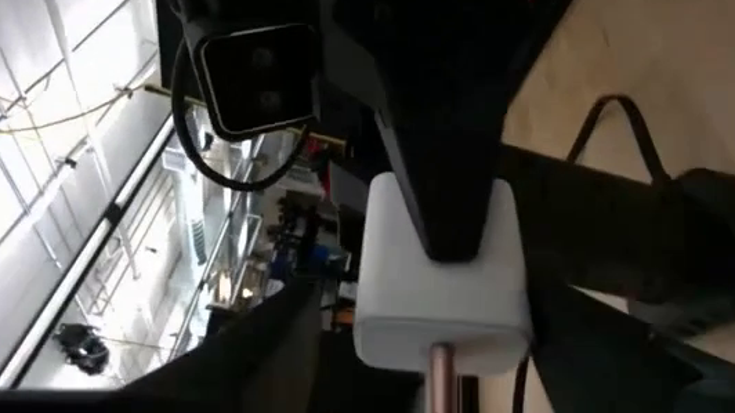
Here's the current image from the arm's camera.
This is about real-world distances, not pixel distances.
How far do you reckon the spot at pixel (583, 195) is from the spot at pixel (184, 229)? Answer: 5.39 m
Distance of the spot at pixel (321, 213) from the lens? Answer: 3.51 m
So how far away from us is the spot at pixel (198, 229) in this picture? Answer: 5.19 m
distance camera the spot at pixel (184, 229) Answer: 5.14 m
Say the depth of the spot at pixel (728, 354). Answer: 0.22 m
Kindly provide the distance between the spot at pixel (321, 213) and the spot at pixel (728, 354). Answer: 3.34 m
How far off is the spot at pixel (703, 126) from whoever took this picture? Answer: 0.27 m
